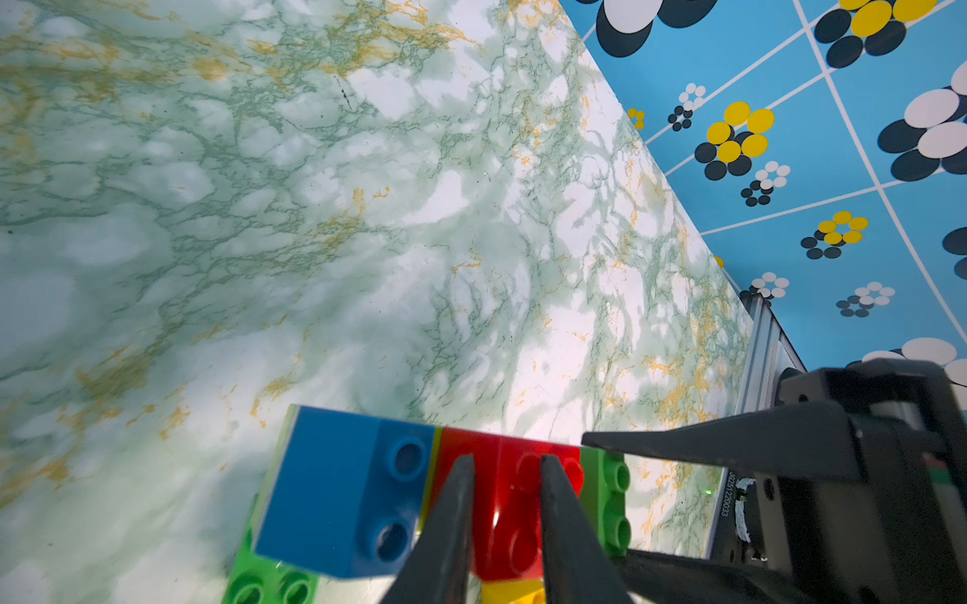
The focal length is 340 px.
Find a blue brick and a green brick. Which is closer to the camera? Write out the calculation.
Blue brick: at (340, 517), depth: about 8.0 cm
Green brick: at (606, 470), depth: about 12.3 cm
Depths: 8.0 < 12.3
Closer to the camera: blue brick
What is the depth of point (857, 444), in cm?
9.5
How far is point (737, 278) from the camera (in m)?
0.547
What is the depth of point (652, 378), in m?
0.342
